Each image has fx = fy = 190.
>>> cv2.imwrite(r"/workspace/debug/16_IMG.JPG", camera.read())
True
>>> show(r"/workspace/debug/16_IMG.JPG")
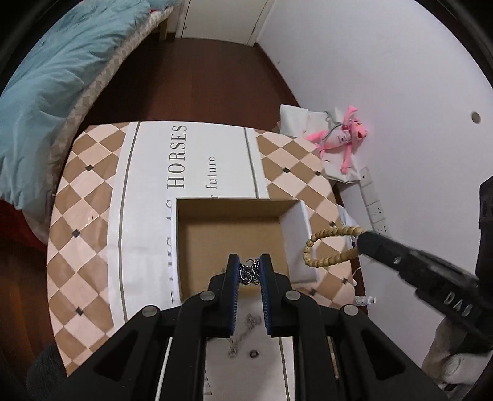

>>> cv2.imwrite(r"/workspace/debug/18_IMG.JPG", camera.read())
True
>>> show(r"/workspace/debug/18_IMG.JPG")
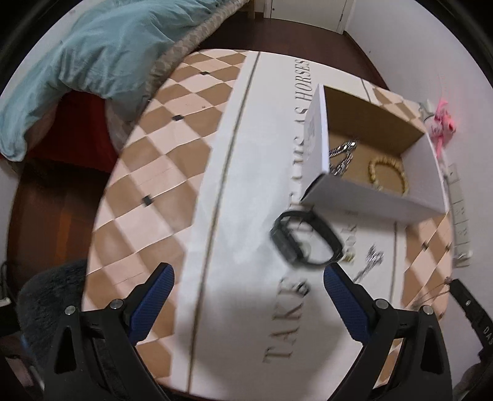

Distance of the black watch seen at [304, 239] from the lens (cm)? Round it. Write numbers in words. nineteen centimetres
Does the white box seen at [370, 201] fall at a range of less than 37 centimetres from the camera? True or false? true
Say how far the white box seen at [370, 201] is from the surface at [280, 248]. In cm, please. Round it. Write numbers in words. ten centimetres
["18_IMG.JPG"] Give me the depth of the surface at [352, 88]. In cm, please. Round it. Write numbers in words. twenty-seven centimetres
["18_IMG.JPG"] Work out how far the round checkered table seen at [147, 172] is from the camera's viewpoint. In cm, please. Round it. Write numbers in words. twenty centimetres
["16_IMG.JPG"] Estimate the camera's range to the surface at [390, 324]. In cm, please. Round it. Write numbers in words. fifty-nine centimetres
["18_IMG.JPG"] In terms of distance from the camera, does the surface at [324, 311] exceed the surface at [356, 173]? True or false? false
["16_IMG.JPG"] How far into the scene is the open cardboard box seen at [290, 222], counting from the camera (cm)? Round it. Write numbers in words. twenty-nine centimetres
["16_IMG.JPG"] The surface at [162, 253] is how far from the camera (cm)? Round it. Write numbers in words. twenty-five centimetres
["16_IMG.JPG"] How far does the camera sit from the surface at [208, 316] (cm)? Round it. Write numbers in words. seven centimetres
